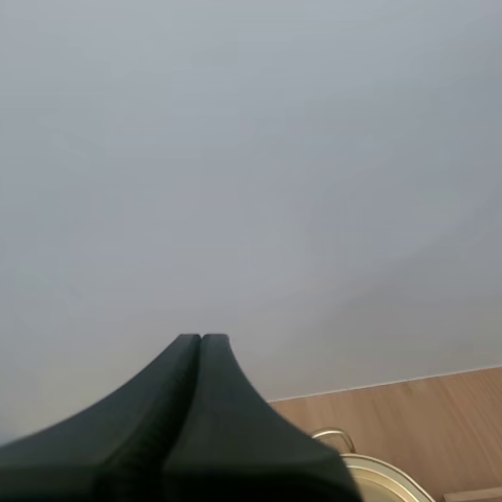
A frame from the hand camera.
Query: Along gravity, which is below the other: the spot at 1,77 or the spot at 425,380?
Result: spot at 425,380
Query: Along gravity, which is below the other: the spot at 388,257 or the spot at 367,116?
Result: spot at 388,257
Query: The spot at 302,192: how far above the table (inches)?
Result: 12.6
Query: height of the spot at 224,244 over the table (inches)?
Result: 11.0
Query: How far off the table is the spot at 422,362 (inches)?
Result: 1.4
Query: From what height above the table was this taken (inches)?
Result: 19.8
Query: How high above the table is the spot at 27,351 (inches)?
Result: 6.8
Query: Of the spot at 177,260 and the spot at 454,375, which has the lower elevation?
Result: spot at 454,375
